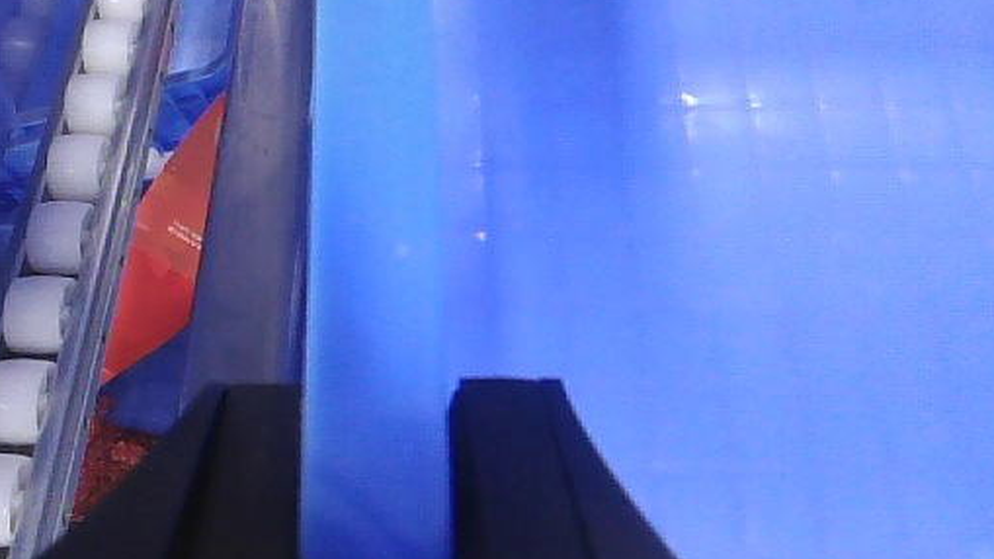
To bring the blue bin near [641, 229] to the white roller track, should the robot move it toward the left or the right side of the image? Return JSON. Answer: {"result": "left"}
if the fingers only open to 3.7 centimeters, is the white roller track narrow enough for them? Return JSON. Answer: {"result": true}
